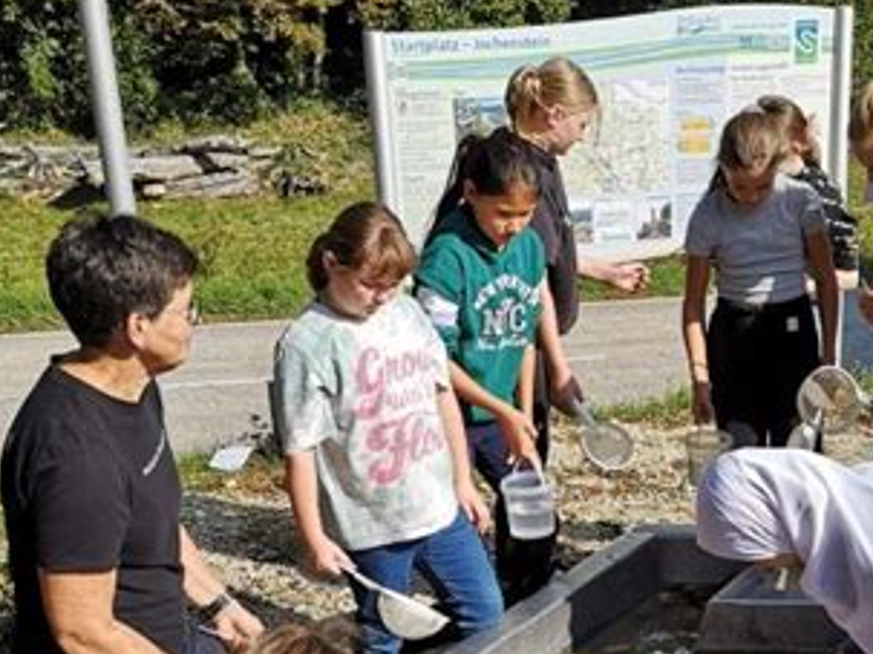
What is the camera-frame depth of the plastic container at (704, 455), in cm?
500.0
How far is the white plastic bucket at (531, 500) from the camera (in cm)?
480.1
